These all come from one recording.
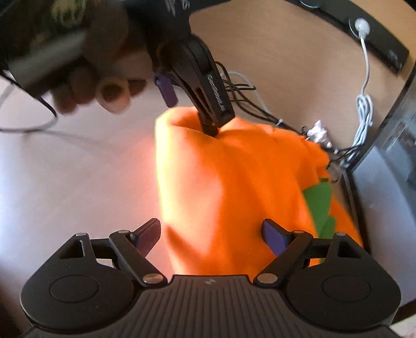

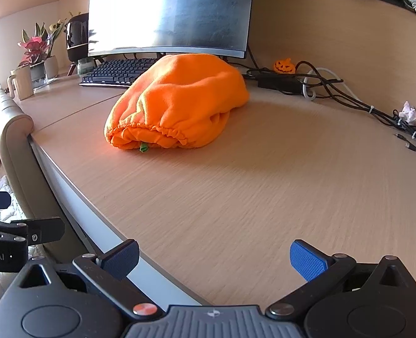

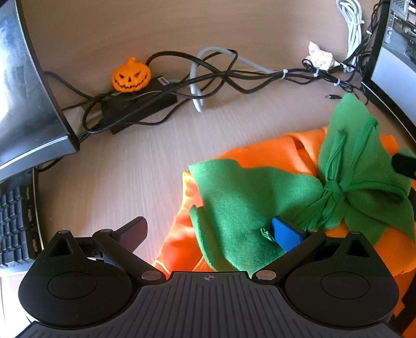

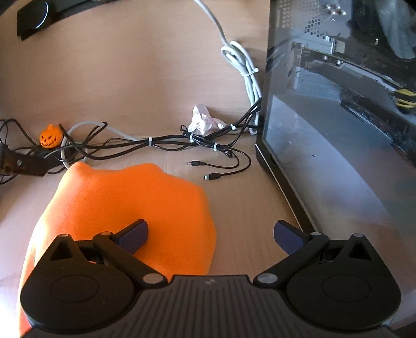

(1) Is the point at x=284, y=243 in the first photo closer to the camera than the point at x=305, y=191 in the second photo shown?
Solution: yes
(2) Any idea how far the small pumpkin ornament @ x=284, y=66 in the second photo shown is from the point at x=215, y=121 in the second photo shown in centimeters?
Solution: approx. 33.5 cm
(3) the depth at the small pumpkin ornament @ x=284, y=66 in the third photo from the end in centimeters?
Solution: approx. 51.6 cm
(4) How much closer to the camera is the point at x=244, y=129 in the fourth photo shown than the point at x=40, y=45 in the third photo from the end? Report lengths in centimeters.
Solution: 51.3 cm
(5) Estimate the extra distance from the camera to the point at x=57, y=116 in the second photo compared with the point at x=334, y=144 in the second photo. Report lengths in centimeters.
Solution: approx. 13.6 cm
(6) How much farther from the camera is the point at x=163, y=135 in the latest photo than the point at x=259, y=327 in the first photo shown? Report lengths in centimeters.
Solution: 34.5 cm
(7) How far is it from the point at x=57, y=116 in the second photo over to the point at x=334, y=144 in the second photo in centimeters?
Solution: approx. 55.2 cm
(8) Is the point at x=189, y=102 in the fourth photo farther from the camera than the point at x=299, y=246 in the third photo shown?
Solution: yes
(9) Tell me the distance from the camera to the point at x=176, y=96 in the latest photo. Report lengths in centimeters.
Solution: approx. 33.5 cm
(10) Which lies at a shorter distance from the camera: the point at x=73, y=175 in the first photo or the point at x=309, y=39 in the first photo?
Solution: the point at x=73, y=175 in the first photo
